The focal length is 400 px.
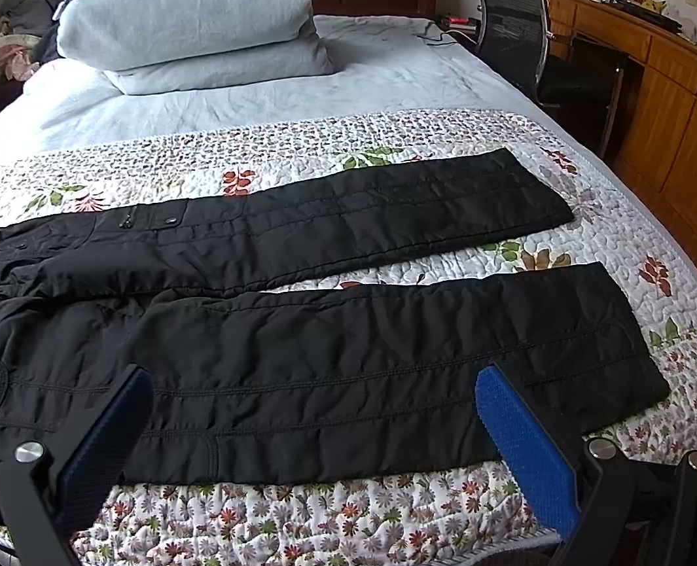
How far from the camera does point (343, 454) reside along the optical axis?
31.9 cm

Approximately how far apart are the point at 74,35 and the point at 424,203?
3.290ft

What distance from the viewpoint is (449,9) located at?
1.800m

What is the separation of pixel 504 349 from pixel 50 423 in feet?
1.496

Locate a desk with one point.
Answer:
(636, 35)

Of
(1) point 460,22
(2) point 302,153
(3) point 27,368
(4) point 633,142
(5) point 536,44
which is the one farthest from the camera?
(1) point 460,22

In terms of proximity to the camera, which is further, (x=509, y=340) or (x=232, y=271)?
(x=232, y=271)

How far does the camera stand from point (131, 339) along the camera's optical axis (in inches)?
14.80

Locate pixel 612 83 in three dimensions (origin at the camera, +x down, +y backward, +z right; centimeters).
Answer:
(-75.6, -120.8, 108.2)

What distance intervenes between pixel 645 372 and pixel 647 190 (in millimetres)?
1556

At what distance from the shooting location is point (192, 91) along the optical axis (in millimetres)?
956

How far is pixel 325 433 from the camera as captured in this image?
33.1 centimetres

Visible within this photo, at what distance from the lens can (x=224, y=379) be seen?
365 millimetres

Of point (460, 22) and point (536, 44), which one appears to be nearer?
point (536, 44)

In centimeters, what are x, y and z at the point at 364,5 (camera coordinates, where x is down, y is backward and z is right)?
(-134.9, -163.9, 10.5)

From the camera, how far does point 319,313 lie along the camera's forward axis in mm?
419

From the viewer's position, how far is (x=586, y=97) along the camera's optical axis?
1229 mm

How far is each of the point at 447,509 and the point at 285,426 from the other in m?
0.158

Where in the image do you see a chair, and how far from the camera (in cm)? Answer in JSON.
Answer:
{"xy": [512, 8], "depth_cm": 116.3}
